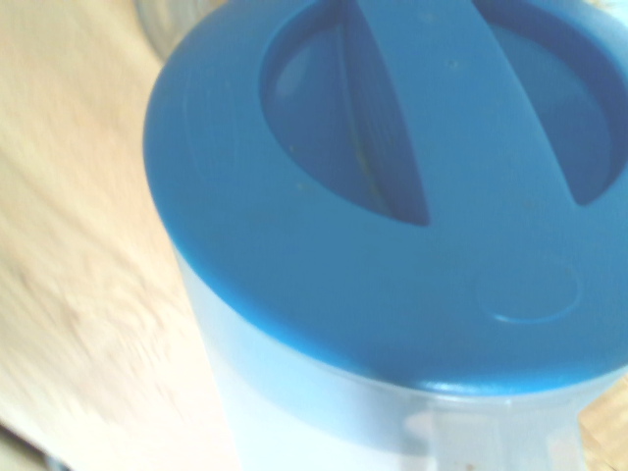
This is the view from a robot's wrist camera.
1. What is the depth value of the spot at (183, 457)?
488 mm.
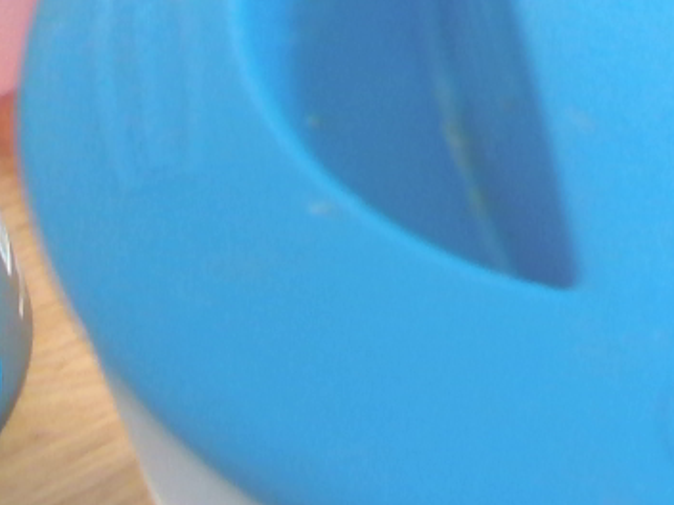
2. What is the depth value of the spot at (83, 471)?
358 mm.
